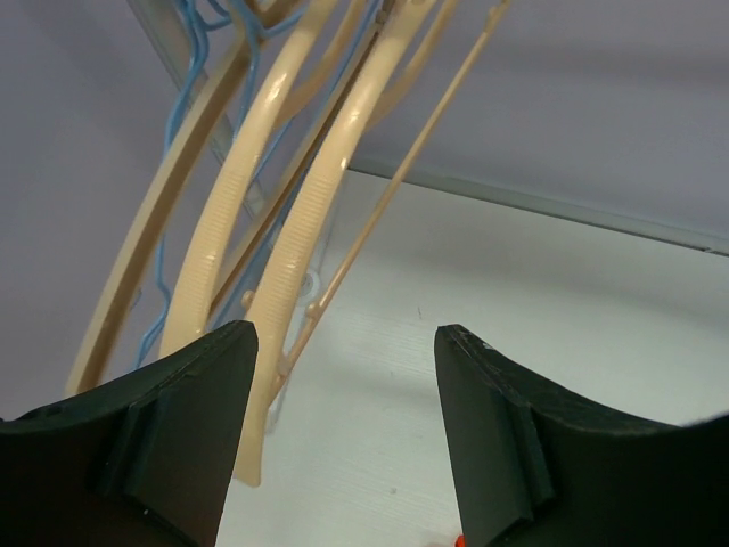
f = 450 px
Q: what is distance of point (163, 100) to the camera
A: 35.6 centimeters
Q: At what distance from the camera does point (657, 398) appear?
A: 53.0 centimeters
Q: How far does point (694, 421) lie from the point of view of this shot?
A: 51.7 centimeters
